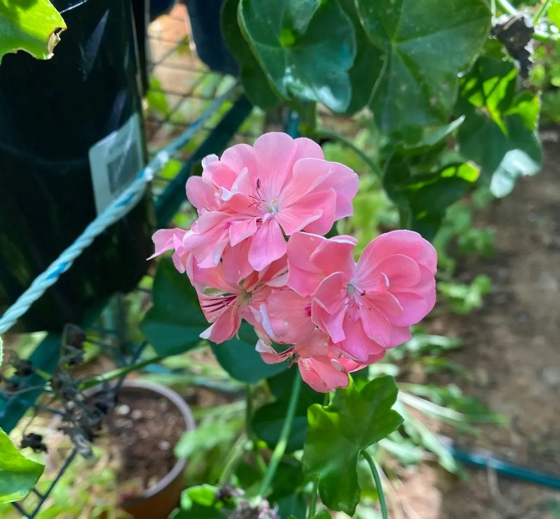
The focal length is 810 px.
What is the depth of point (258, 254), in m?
0.240
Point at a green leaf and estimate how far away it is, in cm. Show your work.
Location: (499, 125)
Edge pixels: (485, 57), (510, 191)
Apparent size = √((510 − 485)² + (191 − 57)²) = 136 px
Actual size ≈ 6.2 cm
Depth = focal length × actual size ÷ apparent size = 810 × 6.2 ÷ 136 = 36.9 cm
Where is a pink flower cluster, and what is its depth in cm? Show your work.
Location: (297, 260)
Edge pixels: (191, 177), (400, 343)
Apparent size = √((400 − 191)² + (343 − 177)²) = 267 px
Actual size ≈ 8.0 cm
Depth = focal length × actual size ÷ apparent size = 810 × 8.0 ÷ 267 = 24.3 cm
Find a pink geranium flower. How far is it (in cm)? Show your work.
Location: (266, 198)
Edge pixels: (185, 241), (350, 169)
Apparent size = √((350 − 185)² + (241 − 169)²) = 180 px
Actual size ≈ 5.4 cm
Depth = focal length × actual size ÷ apparent size = 810 × 5.4 ÷ 180 = 24.3 cm
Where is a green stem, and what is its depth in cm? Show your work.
Location: (283, 438)
Edge pixels: (261, 498), (299, 374)
Apparent size = √((299 − 261)² + (498 − 374)²) = 130 px
Actual size ≈ 5.5 cm
Depth = focal length × actual size ÷ apparent size = 810 × 5.5 ÷ 130 = 34.3 cm
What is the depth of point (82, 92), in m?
0.294
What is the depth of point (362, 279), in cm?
24.5
